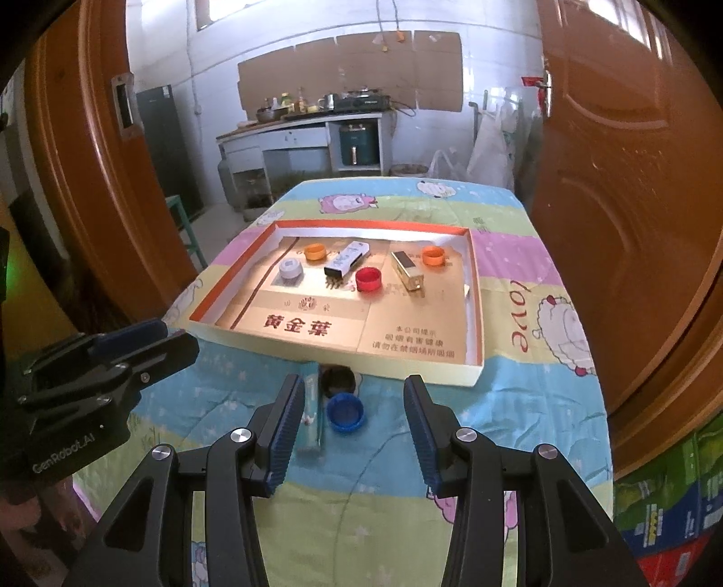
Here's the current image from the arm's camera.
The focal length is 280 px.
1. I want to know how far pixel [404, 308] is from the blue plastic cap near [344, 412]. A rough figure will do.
13cm.
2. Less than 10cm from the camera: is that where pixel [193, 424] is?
No.
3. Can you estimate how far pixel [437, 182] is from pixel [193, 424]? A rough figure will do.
66cm.
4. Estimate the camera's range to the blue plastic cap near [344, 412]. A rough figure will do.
21cm.
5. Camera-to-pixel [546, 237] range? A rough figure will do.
80cm.
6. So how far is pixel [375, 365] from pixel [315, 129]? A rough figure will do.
169cm.
